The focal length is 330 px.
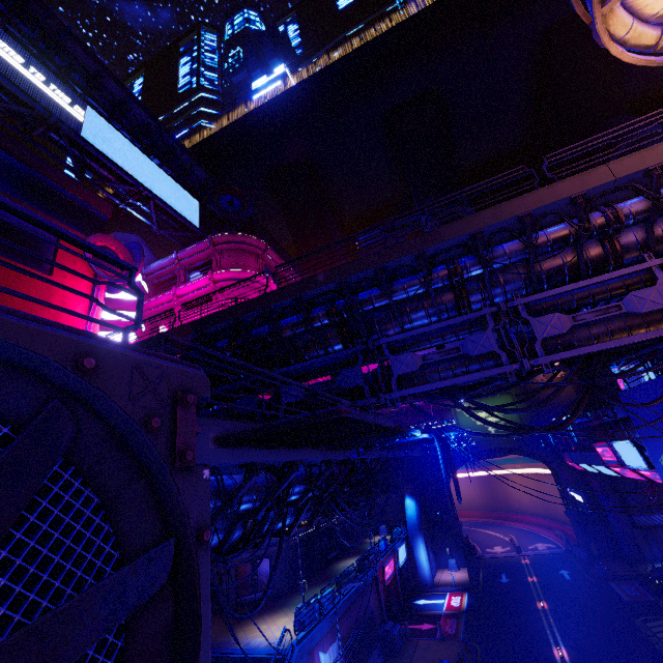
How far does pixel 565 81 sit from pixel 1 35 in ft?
224

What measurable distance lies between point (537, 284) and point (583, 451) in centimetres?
2640

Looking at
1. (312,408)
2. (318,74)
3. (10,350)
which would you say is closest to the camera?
(10,350)

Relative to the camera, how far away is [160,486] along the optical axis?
108 inches

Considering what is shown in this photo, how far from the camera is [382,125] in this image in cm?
5994

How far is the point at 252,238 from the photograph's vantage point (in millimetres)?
35969

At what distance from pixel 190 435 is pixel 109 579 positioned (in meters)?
1.05

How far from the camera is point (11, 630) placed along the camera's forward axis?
1926 mm

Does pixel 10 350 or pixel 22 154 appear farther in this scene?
pixel 22 154

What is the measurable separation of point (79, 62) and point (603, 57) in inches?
2682

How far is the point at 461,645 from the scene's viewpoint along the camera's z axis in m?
22.5

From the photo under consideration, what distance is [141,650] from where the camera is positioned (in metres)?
2.49

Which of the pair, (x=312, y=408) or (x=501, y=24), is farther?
(x=501, y=24)

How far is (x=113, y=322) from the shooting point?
3459 centimetres

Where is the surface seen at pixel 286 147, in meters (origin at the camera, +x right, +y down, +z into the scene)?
(-8.37, -34.17, 61.59)

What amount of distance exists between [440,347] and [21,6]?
38422 mm

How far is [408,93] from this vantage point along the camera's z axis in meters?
55.6

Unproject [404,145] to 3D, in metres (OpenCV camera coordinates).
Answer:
(12.96, -33.01, 58.84)

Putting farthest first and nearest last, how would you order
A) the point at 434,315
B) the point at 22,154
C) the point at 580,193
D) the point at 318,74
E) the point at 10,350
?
1. the point at 318,74
2. the point at 22,154
3. the point at 434,315
4. the point at 580,193
5. the point at 10,350

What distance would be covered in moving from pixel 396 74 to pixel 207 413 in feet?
203

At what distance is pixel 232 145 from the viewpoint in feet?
211

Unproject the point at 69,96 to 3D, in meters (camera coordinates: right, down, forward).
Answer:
(-21.30, -19.11, 27.00)

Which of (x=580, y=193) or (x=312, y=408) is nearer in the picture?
(x=312, y=408)
